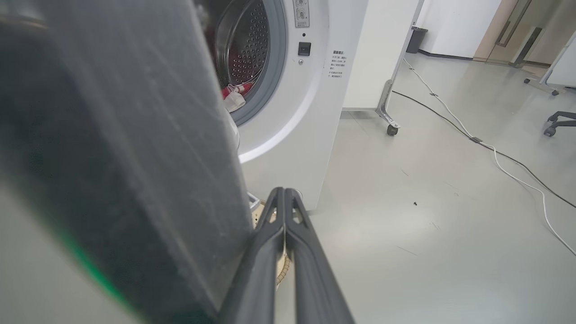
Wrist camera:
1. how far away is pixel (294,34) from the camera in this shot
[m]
It's roughly 0.367 meters from the lens.
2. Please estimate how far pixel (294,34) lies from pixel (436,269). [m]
Just about 0.679 meters.
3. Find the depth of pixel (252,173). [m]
The camera is 0.515 meters from pixel (252,173).
